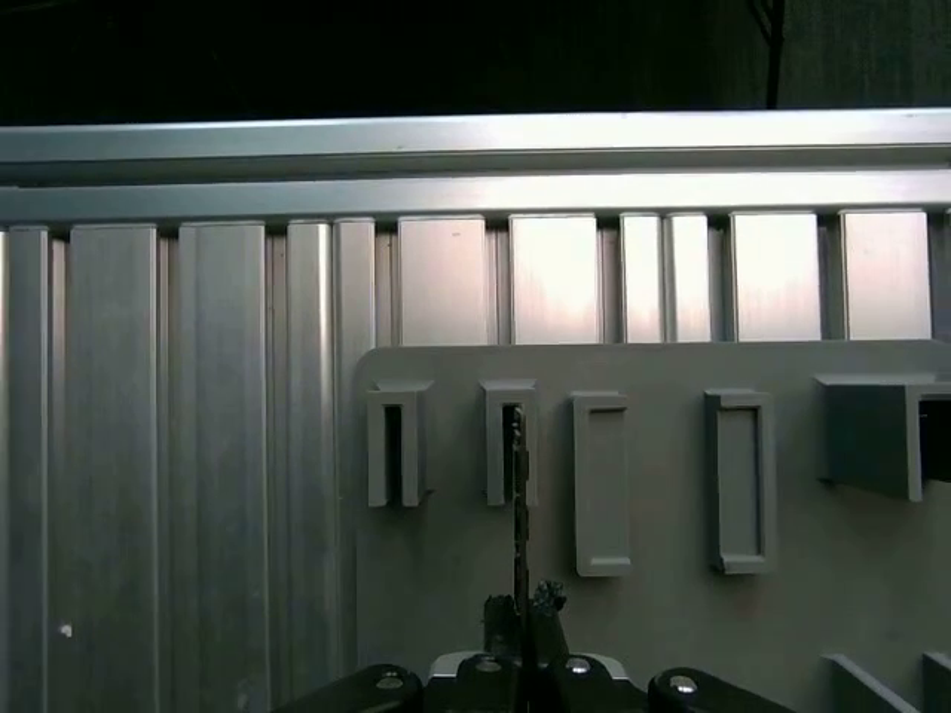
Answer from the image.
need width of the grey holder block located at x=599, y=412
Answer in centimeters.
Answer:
Roughly 1.8 centimeters.
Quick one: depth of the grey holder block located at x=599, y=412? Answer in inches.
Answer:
That's 7.6 inches.
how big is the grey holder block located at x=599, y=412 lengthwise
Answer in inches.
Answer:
It's about 2.3 inches long.
